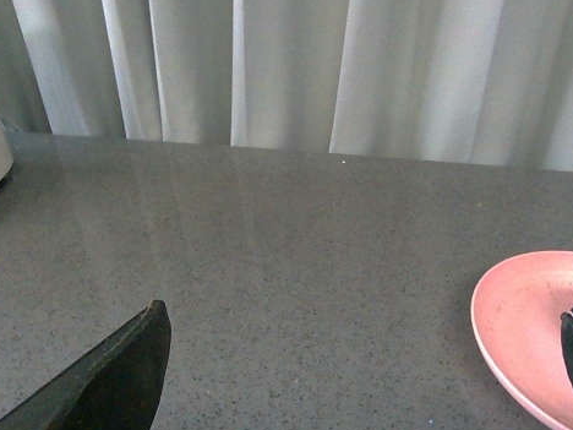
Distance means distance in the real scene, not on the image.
Find the distance between pixel <218, 107> and pixel <225, 150>. 66 millimetres
Please verify whether the lens is less than 740 millimetres from pixel <277, 265>. Write 1 for yes and 0 for no. 1
Pixel <175, 249> or pixel <218, 107>, which one's closer? Pixel <175, 249>
